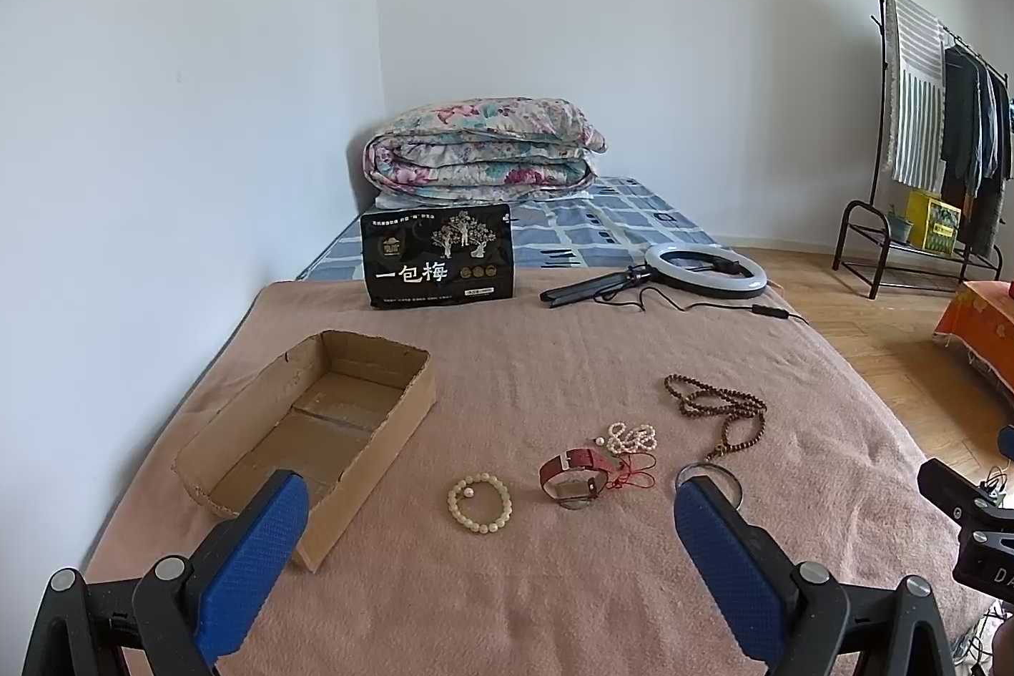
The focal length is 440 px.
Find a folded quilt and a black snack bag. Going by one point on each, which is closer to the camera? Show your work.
Folded quilt: at (480, 146), depth: about 122.1 cm
Black snack bag: at (440, 264), depth: about 67.4 cm
Comparison: 67.4 < 122.1
Closer: black snack bag
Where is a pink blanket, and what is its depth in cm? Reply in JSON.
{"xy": [558, 615], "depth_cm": 28.0}
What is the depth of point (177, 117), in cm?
45.7
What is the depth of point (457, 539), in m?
0.344
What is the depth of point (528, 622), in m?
0.277
